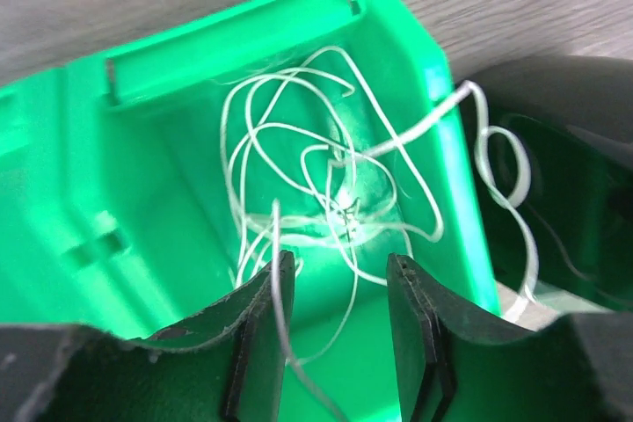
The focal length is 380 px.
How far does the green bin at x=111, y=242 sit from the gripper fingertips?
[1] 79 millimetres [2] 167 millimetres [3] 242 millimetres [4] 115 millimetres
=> 1
